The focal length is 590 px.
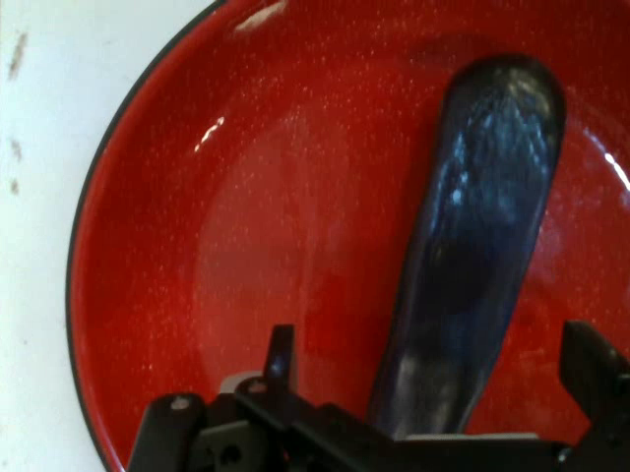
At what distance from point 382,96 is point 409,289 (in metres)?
0.08

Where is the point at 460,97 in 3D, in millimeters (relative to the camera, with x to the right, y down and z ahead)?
(46, -44, 189)

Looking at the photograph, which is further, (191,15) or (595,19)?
(191,15)

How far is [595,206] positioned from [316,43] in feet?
0.38

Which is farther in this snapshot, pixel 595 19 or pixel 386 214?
pixel 386 214

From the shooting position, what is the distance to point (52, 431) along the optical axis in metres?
0.25

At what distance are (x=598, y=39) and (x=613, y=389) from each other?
11.8 cm

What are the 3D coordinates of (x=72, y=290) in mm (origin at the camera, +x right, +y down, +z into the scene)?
(-87, 20, 215)

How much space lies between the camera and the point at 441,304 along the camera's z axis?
0.19m

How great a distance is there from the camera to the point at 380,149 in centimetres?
22.7

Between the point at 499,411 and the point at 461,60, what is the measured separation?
13.0 cm

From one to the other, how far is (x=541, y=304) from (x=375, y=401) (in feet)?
0.23

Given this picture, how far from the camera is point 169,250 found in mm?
235

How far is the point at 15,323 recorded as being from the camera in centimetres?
25.5

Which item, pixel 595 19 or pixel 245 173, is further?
pixel 245 173

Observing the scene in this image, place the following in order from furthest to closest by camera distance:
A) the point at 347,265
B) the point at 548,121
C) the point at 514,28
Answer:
1. the point at 347,265
2. the point at 514,28
3. the point at 548,121

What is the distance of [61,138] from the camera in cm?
25.3

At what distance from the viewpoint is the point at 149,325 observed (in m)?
0.23

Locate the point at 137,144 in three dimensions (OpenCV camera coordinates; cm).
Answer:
(-6.5, -3.3, 21.7)

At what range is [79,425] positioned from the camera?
25.0 cm

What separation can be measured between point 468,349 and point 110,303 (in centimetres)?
13.0

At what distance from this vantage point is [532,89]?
7.24 inches

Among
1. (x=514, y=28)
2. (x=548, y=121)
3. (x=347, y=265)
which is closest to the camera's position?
(x=548, y=121)
